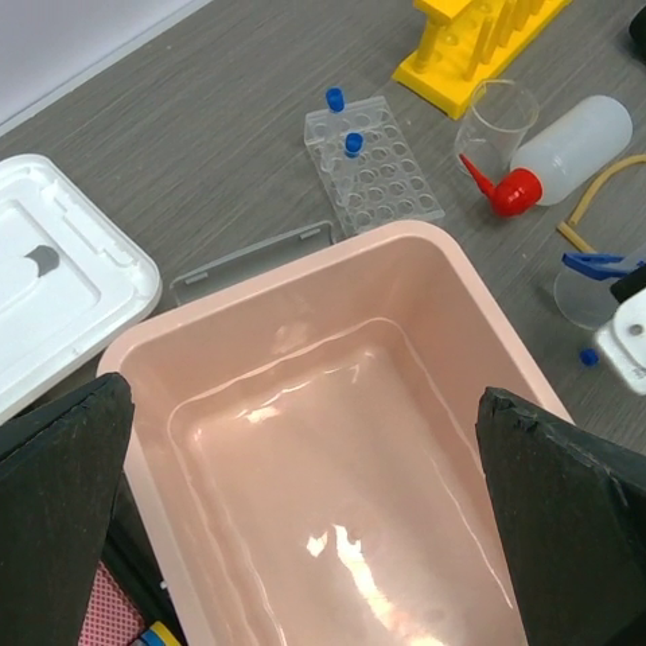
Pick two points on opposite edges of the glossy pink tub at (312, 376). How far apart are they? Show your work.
Real span ~ 21.4 cm
Edge pixels: (154, 545), (556, 397)
Span in the image = sqrt((556 - 154)**2 + (545 - 397)**2) = 428 px
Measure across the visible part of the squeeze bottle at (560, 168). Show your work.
Real span ~ 5.8 cm
Edge pixels: (542, 131), (571, 192)
Span in the image = sqrt((571 - 542)**2 + (192 - 131)**2) = 68 px
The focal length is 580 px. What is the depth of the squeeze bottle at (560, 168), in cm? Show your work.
Distance = focal length * real span / span in the image = 580 * 5.8 / 68 = 49.5 cm
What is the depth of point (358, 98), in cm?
56.3
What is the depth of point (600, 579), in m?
0.09
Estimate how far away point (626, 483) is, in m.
0.08
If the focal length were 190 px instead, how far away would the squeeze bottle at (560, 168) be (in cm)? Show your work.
Distance = focal length * real span / span in the image = 190 * 5.8 / 68 = 16.2 cm
